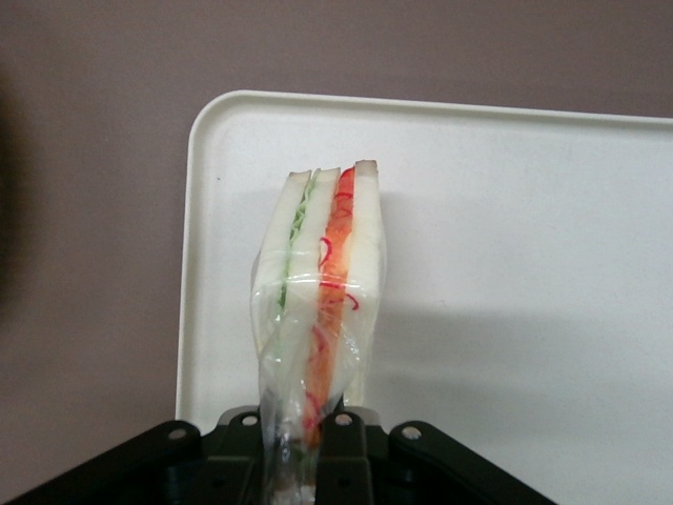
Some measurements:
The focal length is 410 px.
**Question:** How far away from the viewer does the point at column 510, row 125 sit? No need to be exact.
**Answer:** approximately 0.25 metres

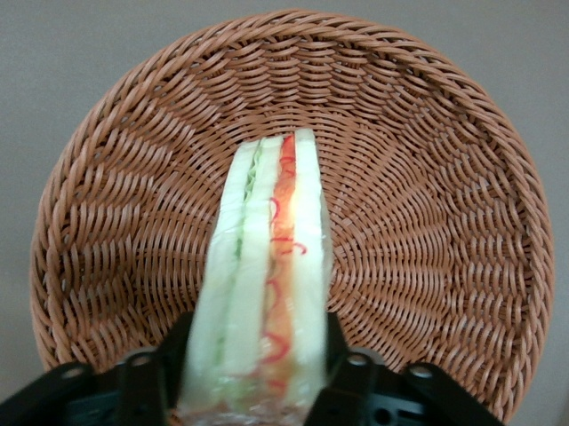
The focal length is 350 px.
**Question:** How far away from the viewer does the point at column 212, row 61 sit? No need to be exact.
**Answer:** approximately 0.19 metres

